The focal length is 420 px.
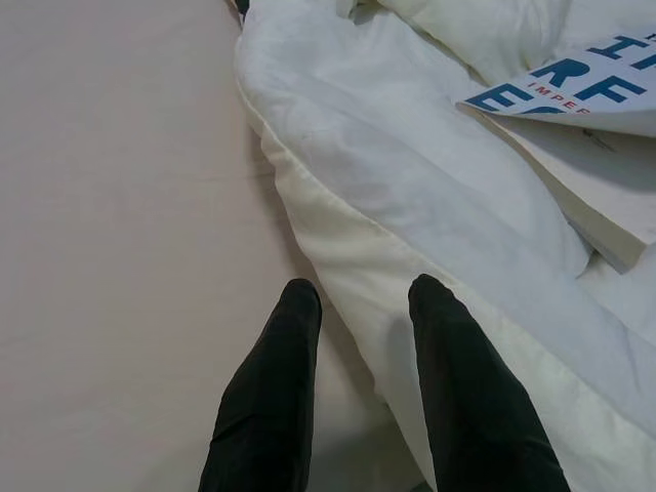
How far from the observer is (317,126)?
7.35 inches

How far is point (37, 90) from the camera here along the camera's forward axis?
38.0cm

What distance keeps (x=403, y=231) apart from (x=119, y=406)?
18.6cm

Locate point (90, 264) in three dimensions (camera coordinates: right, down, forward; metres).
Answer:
(-0.159, 0.014, 0.276)

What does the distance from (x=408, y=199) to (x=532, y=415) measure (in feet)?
0.363

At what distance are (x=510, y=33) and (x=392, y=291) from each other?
0.208 meters

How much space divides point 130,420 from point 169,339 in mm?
47

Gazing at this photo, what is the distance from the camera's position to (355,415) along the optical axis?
22.5 cm

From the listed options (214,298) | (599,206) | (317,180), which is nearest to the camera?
(317,180)

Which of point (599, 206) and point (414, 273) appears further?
point (599, 206)

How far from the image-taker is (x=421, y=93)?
0.801 ft

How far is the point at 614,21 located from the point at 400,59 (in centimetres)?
19.2

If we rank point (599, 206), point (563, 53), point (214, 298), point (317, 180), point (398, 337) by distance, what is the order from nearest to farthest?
point (398, 337), point (317, 180), point (599, 206), point (214, 298), point (563, 53)

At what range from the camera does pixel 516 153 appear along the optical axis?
239mm

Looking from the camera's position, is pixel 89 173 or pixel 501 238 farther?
pixel 89 173

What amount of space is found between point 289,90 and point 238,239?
113 mm

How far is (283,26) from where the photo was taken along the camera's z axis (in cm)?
24.3

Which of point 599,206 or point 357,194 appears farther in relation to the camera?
point 599,206

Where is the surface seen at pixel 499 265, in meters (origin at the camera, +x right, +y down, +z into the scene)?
(0.063, 0.008, 0.158)

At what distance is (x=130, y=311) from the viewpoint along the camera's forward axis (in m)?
0.258

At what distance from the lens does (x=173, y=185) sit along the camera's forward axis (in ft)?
1.018

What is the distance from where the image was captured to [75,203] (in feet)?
0.999

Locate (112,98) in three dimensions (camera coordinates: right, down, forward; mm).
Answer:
(-194, -129, 369)
